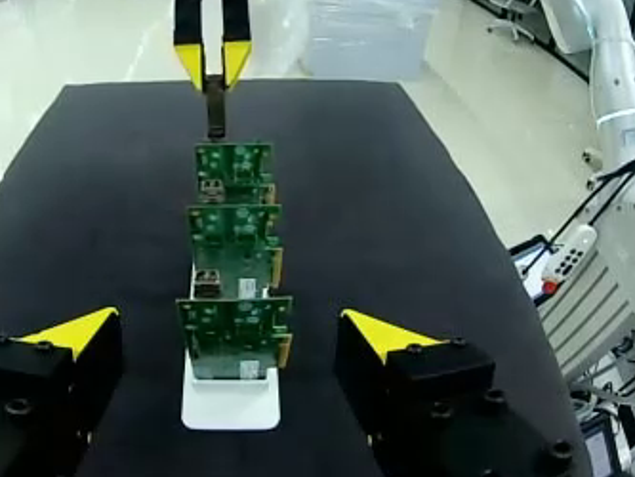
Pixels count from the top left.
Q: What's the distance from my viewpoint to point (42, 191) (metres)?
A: 0.450
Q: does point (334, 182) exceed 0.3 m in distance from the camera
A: yes
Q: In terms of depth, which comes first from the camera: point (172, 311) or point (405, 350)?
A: point (405, 350)
